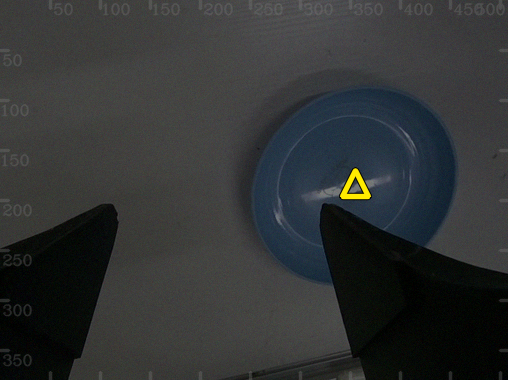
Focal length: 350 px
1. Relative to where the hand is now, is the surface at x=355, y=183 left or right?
right
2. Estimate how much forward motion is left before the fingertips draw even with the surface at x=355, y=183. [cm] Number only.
12.5
